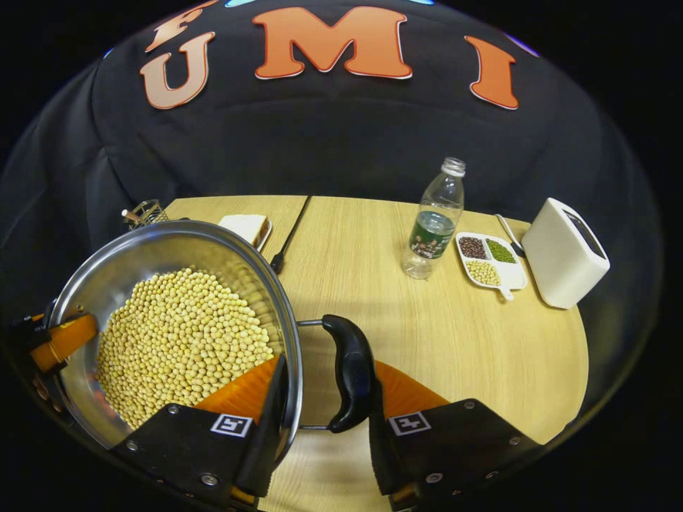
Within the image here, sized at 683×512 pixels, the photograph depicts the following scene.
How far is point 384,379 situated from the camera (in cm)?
9.6

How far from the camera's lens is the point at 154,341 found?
134 millimetres

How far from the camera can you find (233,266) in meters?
0.155

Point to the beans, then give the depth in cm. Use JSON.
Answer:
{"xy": [180, 344], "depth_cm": 13.7}

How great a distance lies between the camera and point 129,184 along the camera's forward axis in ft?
1.395

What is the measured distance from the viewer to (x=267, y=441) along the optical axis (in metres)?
0.055

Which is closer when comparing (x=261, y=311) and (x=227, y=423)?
(x=227, y=423)

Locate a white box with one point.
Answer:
(565,253)

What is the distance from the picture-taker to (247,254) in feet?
0.447

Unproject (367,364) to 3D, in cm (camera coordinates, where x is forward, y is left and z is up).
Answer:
(10.2, -1.4, -5.9)

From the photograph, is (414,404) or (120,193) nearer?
(414,404)

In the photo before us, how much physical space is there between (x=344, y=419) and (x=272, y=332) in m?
0.087

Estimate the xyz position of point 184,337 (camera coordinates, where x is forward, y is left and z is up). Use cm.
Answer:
(14.2, 12.1, -7.0)

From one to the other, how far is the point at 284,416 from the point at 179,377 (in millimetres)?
103

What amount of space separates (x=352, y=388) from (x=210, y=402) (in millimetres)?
65

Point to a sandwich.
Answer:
(247, 227)

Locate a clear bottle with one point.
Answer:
(433, 220)

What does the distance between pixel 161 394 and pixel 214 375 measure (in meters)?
0.055

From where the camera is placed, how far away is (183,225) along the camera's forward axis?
15.0 centimetres

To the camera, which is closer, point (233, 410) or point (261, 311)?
point (233, 410)

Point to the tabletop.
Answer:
(430,342)

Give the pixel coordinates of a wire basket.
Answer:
(145, 212)

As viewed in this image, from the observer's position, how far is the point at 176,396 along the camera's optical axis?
10.7cm
